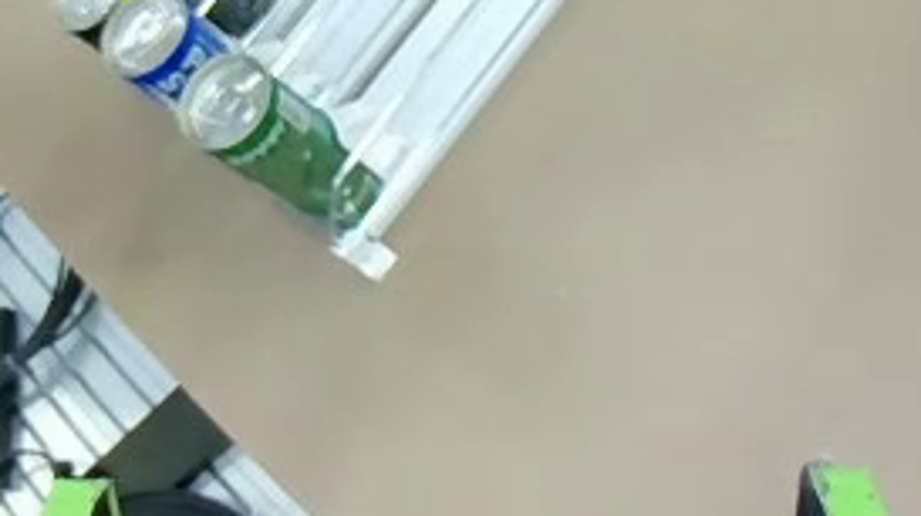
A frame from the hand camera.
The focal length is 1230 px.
Question: From the camera, how far is the green can at (241, 116), in metres? Just the number.
Answer: 0.582

Question: How wide is the green can at (241, 116) from the gripper's point of view, in metres? Just the number.
Answer: 0.045

